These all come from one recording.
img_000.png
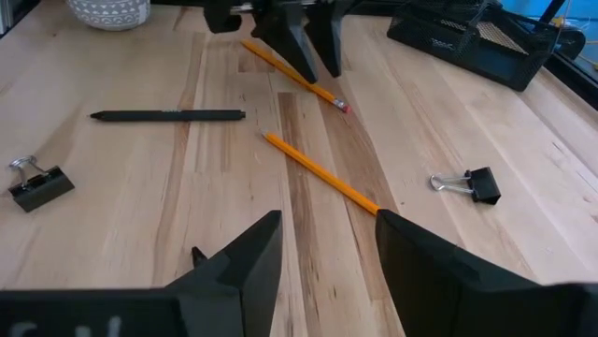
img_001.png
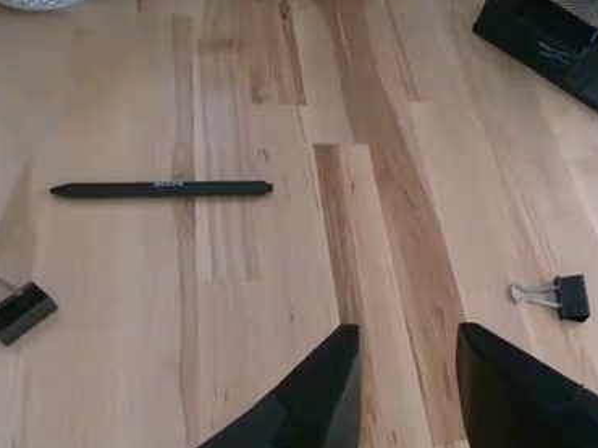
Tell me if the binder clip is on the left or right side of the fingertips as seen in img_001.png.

Left

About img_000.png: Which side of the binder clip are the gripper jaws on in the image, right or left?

Right

